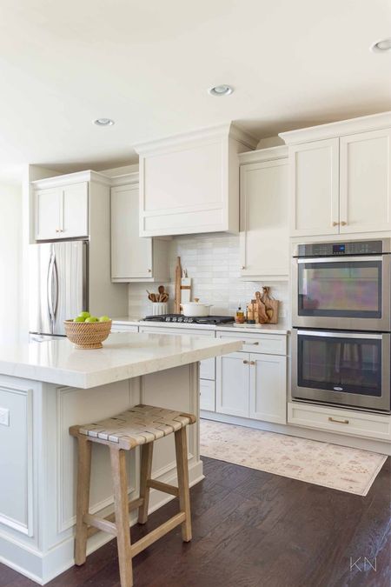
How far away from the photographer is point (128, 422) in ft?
6.34

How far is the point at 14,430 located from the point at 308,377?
7.35 ft

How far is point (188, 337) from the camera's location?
264 centimetres

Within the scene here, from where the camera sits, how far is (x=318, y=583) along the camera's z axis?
175 cm

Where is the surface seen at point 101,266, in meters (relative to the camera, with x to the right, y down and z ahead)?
(-1.04, -0.30, 4.76)

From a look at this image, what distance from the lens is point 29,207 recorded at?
5.08 m

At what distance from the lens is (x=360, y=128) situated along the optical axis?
10.5ft

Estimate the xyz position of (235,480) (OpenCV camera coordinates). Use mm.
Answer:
(253, 1170, 2701)

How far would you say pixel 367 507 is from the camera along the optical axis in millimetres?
2359

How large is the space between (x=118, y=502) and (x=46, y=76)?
2.71m

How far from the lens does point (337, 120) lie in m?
3.66

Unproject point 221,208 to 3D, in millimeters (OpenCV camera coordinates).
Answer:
(228, -757, 3834)

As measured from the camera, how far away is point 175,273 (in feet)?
15.6

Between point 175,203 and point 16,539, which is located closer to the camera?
point 16,539

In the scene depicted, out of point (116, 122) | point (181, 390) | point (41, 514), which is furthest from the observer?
point (116, 122)

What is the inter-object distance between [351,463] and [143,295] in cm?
290

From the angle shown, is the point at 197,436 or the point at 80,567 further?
the point at 197,436

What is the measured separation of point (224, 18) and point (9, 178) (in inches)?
164

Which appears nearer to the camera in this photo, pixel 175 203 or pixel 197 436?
pixel 197 436

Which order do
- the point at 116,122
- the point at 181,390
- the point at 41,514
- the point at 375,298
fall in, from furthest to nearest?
the point at 116,122
the point at 375,298
the point at 181,390
the point at 41,514

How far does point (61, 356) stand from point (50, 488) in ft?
1.79

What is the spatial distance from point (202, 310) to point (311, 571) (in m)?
2.60

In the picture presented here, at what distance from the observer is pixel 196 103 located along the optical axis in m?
3.36
